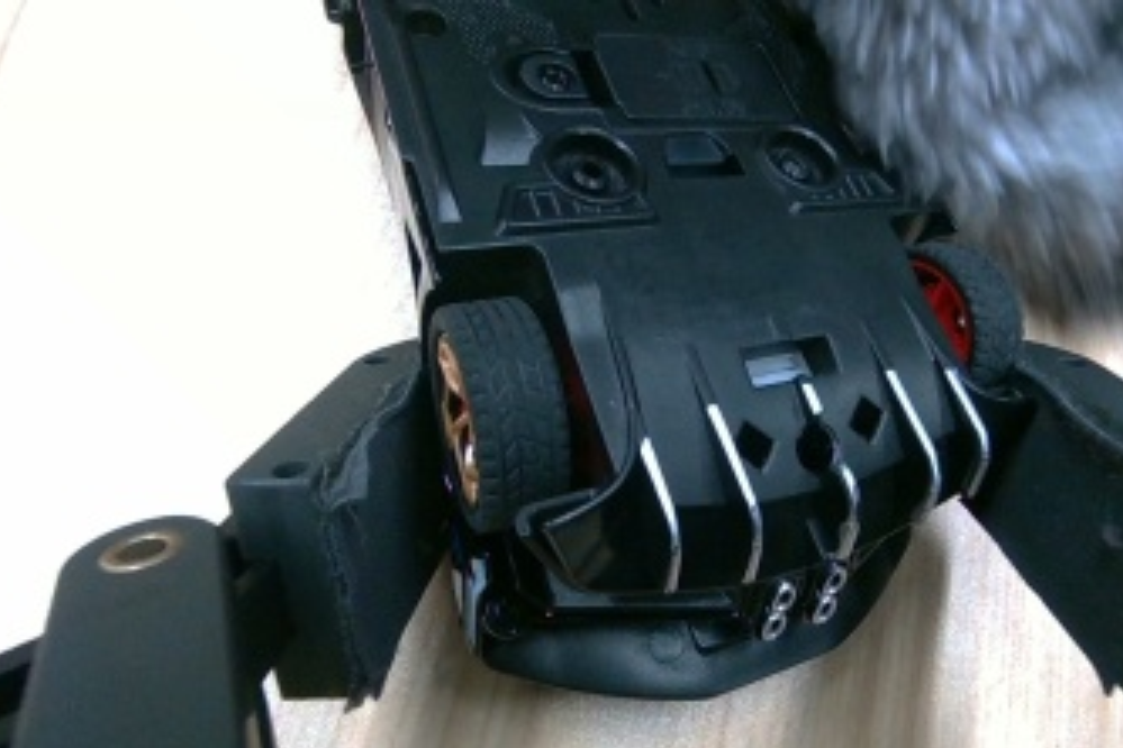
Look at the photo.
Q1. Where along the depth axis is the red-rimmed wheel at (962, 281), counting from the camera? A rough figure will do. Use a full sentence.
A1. The camera sees the red-rimmed wheel at (962, 281) at a depth of 8 cm.

